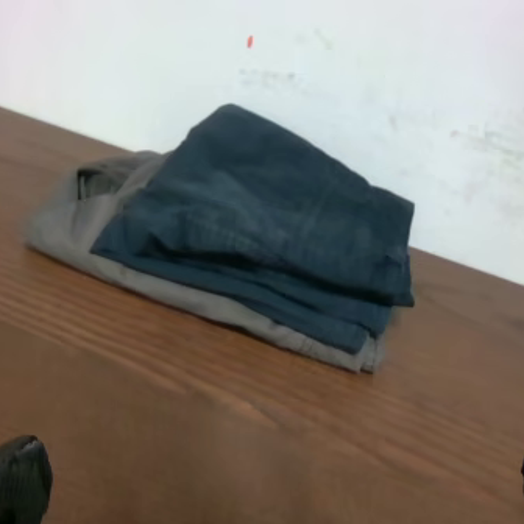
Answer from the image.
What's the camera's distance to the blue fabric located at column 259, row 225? 39.4 cm
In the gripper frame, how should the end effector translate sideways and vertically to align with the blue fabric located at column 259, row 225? 2.3 cm left and 6.2 cm down
